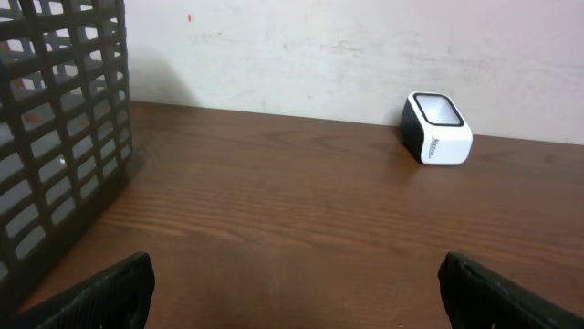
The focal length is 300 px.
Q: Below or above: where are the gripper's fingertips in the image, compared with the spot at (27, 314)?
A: above
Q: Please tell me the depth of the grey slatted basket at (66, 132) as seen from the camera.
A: 24.2 cm
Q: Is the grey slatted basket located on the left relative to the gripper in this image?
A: yes
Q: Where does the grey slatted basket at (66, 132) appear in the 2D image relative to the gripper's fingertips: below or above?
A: above
